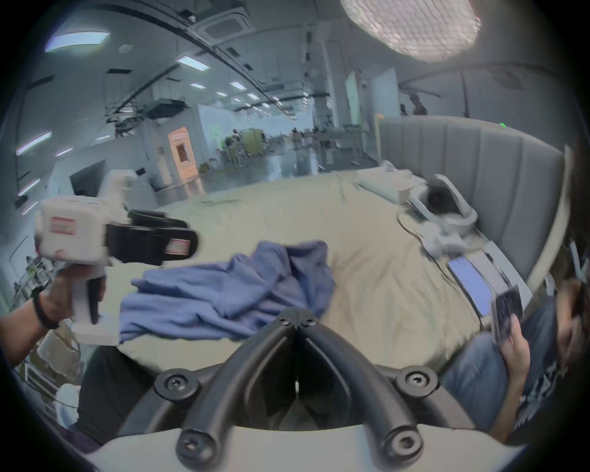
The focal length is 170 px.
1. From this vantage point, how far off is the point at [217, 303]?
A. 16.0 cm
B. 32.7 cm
B
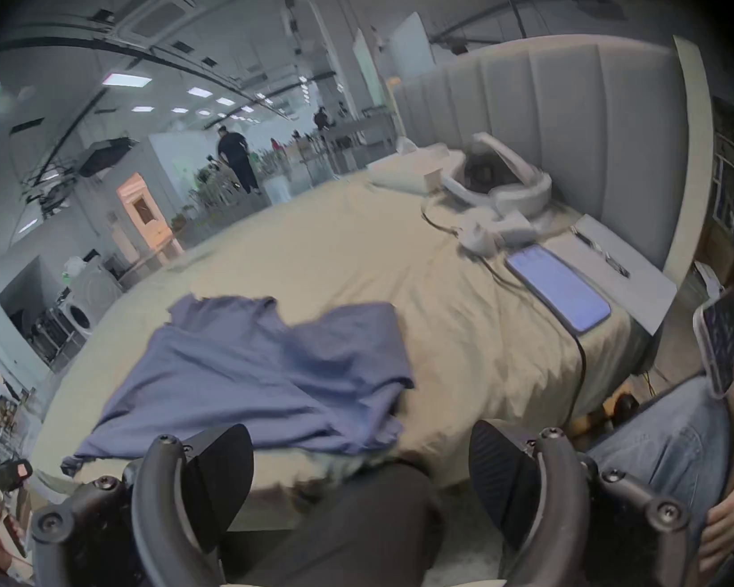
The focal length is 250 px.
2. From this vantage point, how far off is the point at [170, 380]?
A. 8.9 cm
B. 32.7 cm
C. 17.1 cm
B
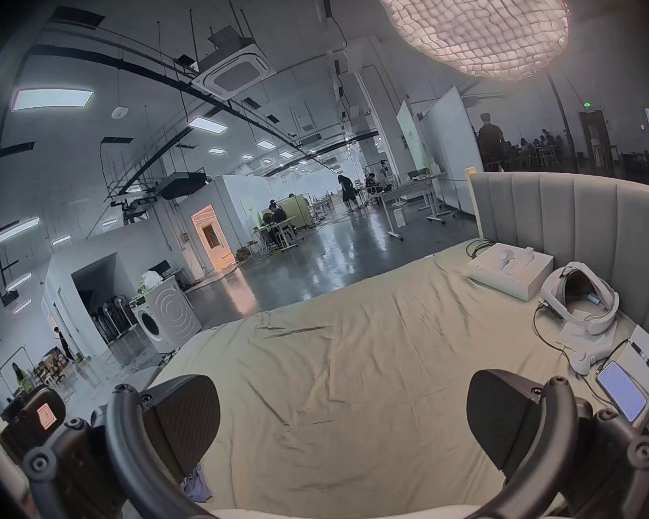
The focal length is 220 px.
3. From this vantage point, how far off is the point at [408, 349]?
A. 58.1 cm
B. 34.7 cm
A
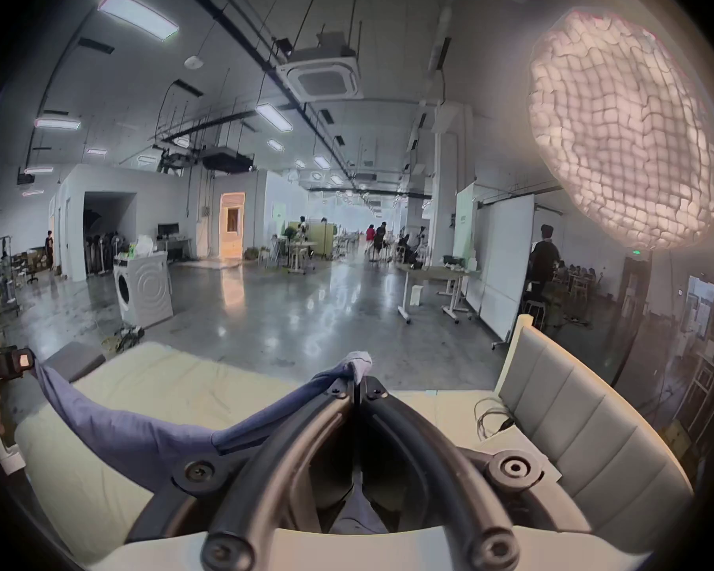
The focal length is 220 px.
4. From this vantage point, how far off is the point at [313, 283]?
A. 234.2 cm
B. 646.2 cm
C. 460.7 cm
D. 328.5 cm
C
